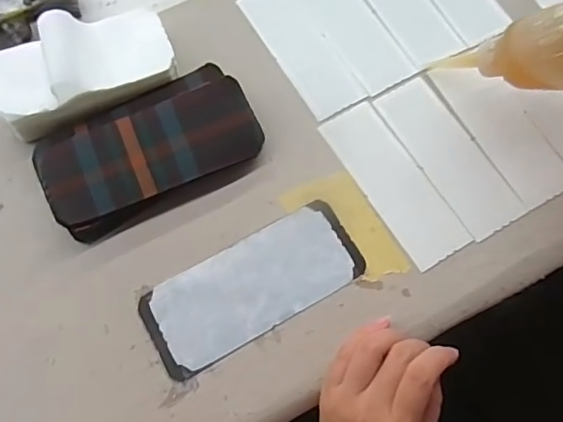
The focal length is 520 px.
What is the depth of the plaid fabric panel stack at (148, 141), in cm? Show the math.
Edges: (47, 198), (251, 109)
Actual size ≈ 18.2 cm
Size in pixels = √((251 - 47)² + (198 - 109)²) = 223 px
Distance = focal length · actual size / size in pixels = 520 · 18.2 / 223 = 42.4 cm
